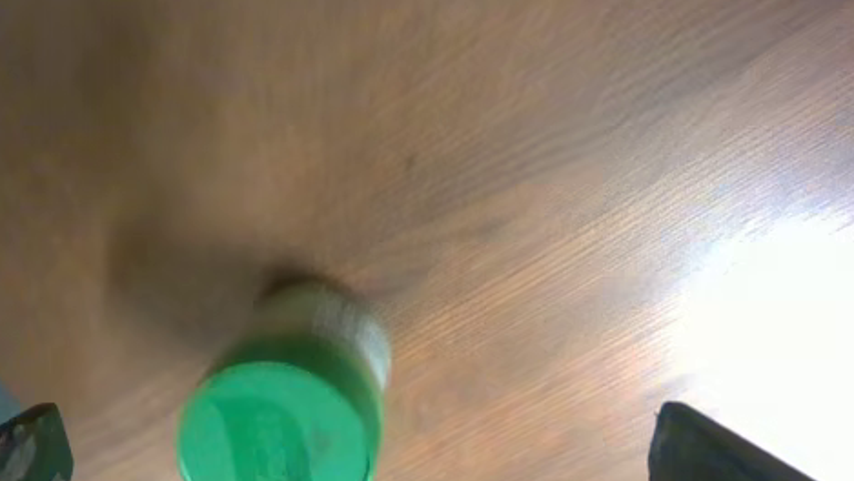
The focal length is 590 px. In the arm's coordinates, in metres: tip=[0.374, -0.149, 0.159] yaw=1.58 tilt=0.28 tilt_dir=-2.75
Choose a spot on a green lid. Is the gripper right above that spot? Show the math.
Green lid: pixel (283, 414)
Going straight down, the gripper lands at: (406, 235)
Error right in the image ~ -0.035 m
Error up in the image ~ -0.044 m
Image right, in the arm's axes = (cos(yaw), sin(yaw)) = (cos(1.58), sin(1.58)) = (-0.009, 1.000)
Image up, in the arm's axes = (-sin(yaw), cos(yaw)) = (-1.000, -0.009)
Move = error right * image right + error up * image up = -0.035 * (-0.009, 1.000) + (-0.044) * (-1.000, -0.009) = (0.044, -0.035) m
Target = tip + move = (0.374, -0.149) + (0.044, -0.035) = (0.418, -0.184) m
Length of the move = sqrt(0.044**2 + (-0.035)**2) = 0.056 m
Lined up (within 0.02 m)? 0.056 >= 0.02, so no
